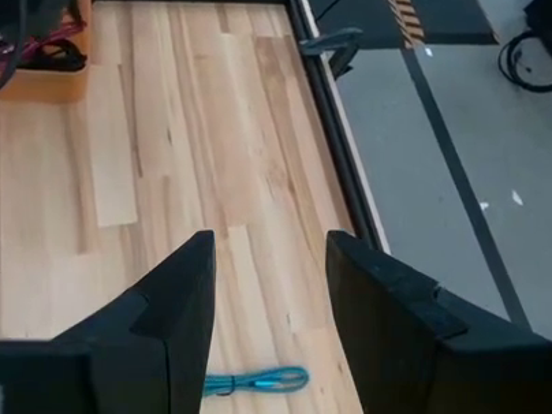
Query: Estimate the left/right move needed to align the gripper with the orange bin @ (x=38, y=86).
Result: left: 21.7 centimetres
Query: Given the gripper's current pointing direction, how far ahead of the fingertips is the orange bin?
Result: 37.3 centimetres
